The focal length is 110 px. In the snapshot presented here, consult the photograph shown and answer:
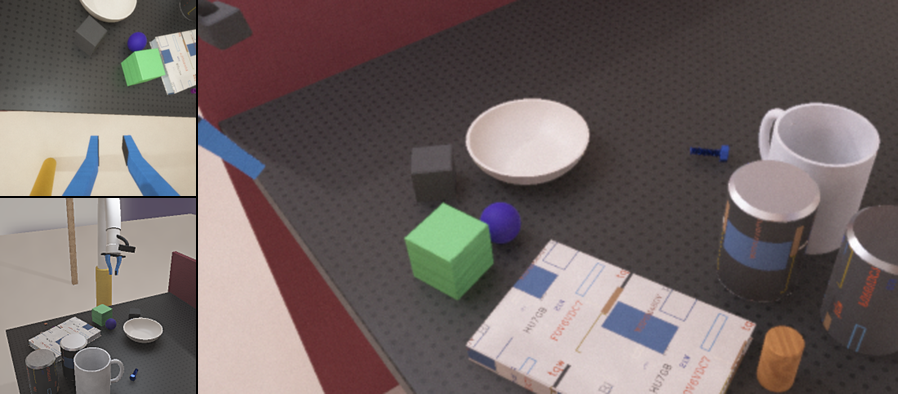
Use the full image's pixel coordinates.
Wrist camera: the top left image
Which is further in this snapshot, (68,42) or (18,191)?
(18,191)

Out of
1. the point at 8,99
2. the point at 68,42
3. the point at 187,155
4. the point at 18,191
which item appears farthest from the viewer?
the point at 187,155

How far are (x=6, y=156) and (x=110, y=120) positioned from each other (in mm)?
738

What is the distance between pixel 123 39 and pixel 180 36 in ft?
0.500

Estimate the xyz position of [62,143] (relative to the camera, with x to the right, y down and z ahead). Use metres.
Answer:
(-0.258, 0.329, 0.819)

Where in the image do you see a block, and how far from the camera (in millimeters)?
[89, 35], 195 millimeters

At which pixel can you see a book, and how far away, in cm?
(188, 58), 28.7 cm

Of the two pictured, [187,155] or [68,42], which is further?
[187,155]

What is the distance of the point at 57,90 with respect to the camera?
21.1 cm

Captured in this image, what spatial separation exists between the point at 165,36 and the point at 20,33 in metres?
0.310

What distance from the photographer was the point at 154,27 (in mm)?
293

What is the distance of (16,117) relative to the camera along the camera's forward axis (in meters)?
0.756

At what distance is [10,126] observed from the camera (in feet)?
2.431

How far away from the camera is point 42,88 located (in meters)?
0.204

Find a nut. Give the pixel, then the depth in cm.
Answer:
(193, 91), 29.9 cm

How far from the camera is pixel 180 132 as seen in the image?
1.134m

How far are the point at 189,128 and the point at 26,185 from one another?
148.7 cm

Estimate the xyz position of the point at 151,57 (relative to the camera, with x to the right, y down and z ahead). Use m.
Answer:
(0.100, -0.075, 0.212)

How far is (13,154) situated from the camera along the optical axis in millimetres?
730

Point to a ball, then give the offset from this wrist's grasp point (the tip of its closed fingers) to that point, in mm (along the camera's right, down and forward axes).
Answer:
(137, 42), offset (68, -151, 131)

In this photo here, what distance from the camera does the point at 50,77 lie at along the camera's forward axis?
20.9 centimetres
